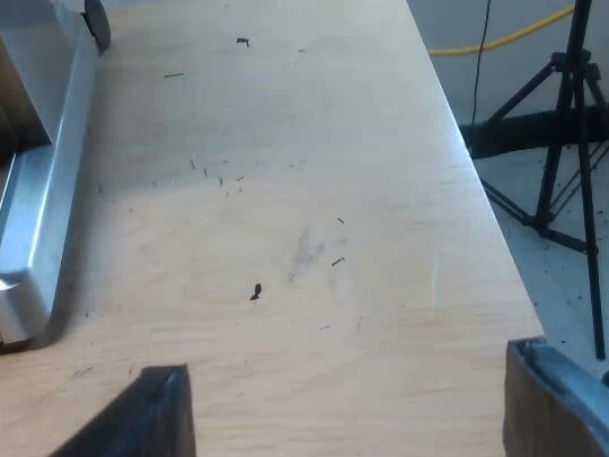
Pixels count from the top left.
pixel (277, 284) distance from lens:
0.437 meters
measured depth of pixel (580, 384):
0.100 meters
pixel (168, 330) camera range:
0.422 meters
